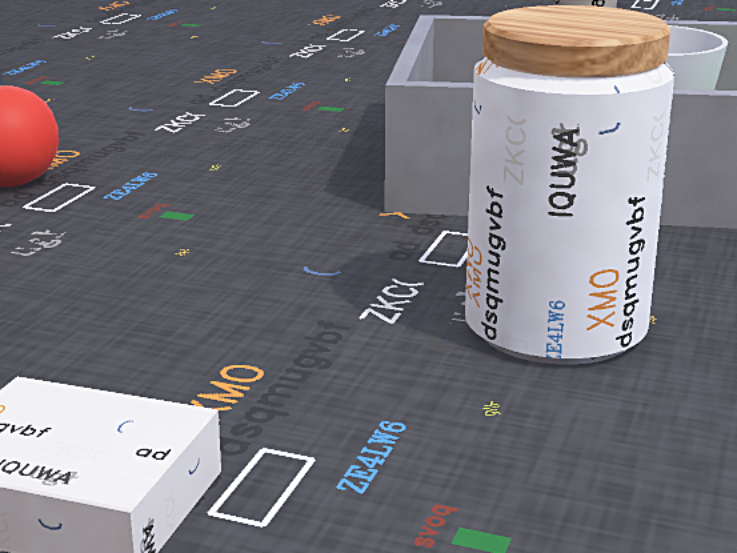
Measured from the camera, point <65, 339> is 547 millimetres away.
From where the picture was taken, the box near <68, 475> is about 393 millimetres away.
Of point <27, 516> and point <593, 268>, the more remote from the camera is point <593, 268>.
The jar near <567, 180> is at a depth of 487 millimetres.
From the lens, point <235, 449> is about 460 millimetres away.
The camera depth at point <132, 333> is 553 millimetres.
The distance from the camera to point <228, 32> is 1162 millimetres.
